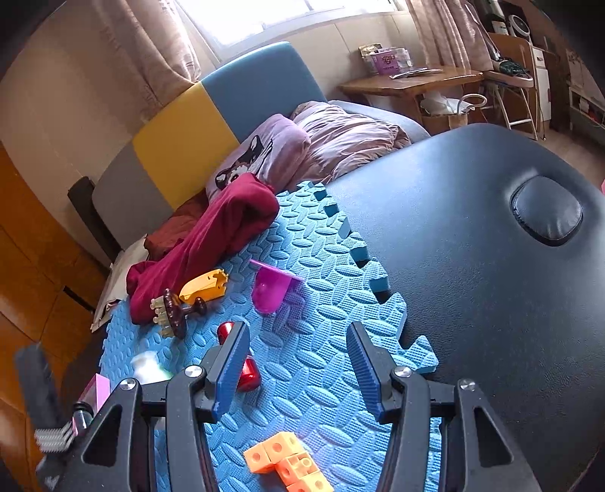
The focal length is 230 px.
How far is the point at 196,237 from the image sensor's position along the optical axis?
0.31m

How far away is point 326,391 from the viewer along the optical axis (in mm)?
161

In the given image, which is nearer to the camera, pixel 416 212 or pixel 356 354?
pixel 356 354

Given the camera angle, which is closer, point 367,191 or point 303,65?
point 367,191

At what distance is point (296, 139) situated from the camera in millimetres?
456

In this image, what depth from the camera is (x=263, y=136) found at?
1.964 ft

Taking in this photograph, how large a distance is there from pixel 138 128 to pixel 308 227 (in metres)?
1.11

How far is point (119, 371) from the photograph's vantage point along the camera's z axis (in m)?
0.29

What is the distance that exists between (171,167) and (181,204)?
160mm

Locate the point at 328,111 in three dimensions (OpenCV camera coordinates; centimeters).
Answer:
(8.4, -41.2, 52.7)

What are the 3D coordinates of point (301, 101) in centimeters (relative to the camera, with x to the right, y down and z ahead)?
(1.4, -60.2, 70.6)

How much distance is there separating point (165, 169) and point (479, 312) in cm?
99.8

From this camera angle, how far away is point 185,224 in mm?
641

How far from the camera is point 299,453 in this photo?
0.393ft

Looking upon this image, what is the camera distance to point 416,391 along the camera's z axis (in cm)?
6.3

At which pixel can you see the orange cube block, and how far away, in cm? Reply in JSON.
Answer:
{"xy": [287, 463], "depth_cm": 11.2}

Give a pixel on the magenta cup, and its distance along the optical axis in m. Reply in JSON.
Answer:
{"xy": [270, 289], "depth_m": 0.211}

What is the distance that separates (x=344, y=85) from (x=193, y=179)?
0.82 m

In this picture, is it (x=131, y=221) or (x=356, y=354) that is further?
(x=131, y=221)
